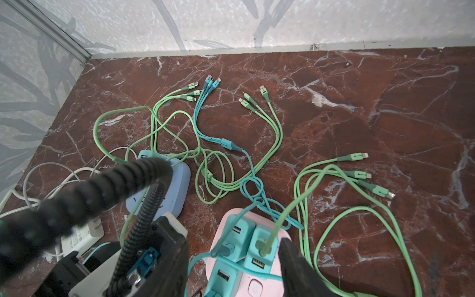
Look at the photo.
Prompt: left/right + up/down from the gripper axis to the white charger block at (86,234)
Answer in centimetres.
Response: Go 24.7cm to the left and 16.5cm down.

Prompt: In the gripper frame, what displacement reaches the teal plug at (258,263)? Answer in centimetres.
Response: Go 2.8cm to the right, 8.1cm down and 3.8cm forward.

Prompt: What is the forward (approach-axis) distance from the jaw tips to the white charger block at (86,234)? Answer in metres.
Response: 0.137m along the approach axis.

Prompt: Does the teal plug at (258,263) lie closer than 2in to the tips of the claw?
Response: no

